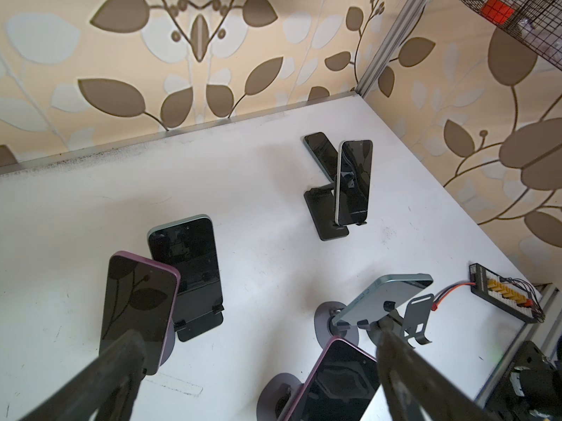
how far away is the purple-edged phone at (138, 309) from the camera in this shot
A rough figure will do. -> ~237 mm
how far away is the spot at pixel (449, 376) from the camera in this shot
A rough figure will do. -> ~447 mm
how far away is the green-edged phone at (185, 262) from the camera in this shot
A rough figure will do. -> ~271 mm
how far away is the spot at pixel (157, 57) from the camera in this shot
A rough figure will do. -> ~405 mm
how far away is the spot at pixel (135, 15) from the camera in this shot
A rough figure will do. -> ~343 mm
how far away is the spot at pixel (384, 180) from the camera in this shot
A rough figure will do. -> ~645 mm
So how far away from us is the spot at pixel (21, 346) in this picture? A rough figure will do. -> ~280 mm
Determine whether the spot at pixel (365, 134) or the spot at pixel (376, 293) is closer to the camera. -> the spot at pixel (376, 293)
